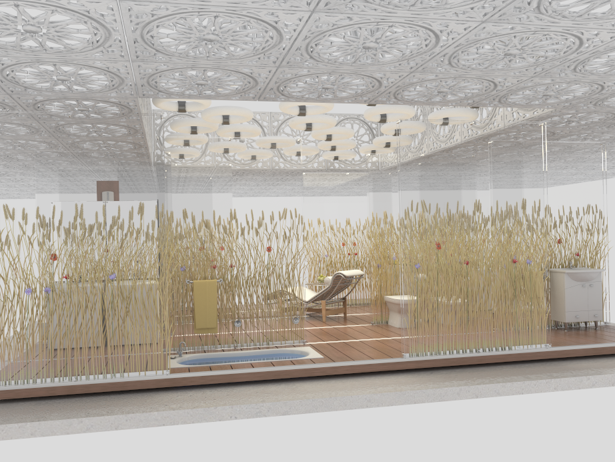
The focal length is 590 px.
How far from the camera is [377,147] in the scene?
37.0ft

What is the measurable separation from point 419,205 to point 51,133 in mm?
3842

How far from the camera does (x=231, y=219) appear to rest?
7278 millimetres

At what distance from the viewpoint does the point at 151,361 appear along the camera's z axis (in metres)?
5.82

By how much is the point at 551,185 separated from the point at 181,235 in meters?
5.11

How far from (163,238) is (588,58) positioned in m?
4.18

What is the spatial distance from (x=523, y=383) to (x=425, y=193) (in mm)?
2210

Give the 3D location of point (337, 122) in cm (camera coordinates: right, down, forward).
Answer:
(66, -235, 1290)

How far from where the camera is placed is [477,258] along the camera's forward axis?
6.65 m

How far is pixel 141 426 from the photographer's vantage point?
5.14 meters

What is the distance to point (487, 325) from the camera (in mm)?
6665

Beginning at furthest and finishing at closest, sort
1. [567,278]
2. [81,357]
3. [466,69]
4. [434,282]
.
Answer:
[567,278] > [434,282] > [81,357] > [466,69]

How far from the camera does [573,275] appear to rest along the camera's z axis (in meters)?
7.97

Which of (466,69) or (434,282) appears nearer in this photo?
(466,69)

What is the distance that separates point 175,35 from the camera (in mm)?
4229

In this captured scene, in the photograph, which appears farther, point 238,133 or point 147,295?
point 238,133

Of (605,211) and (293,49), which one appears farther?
(605,211)

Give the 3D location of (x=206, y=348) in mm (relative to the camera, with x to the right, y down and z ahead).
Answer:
(-1234, 1437, 7176)

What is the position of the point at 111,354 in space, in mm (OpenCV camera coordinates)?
(-1915, 1211, 5737)

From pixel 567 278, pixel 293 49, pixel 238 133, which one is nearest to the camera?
pixel 293 49

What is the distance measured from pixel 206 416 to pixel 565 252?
562 centimetres

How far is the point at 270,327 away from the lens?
24.2ft

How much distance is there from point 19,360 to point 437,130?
4.89 m
